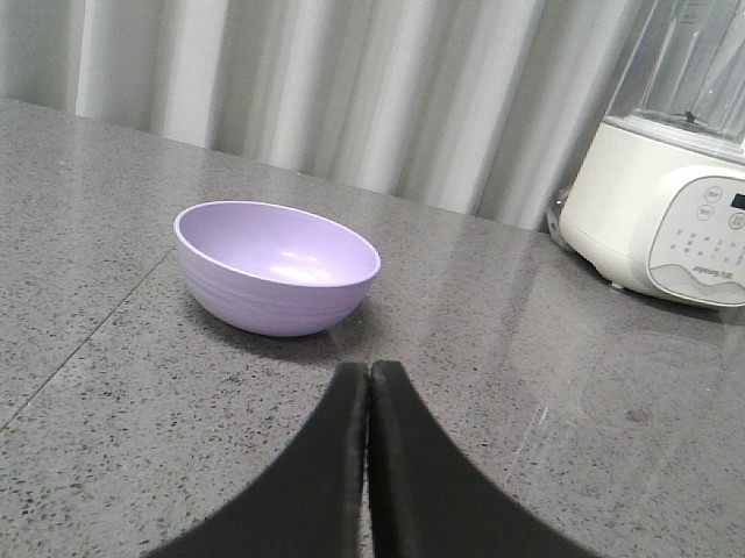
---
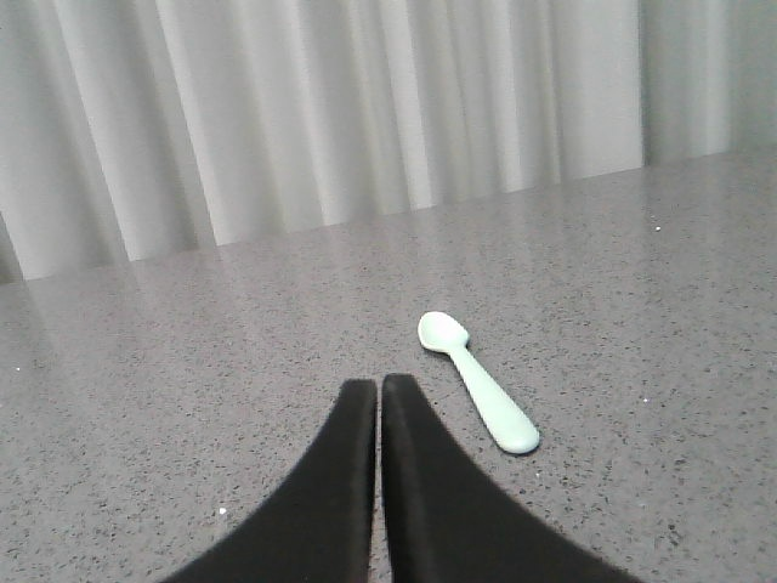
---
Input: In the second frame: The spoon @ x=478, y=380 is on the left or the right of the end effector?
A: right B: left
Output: A: right
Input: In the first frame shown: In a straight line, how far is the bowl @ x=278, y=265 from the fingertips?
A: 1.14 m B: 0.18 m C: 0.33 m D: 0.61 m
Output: C: 0.33 m
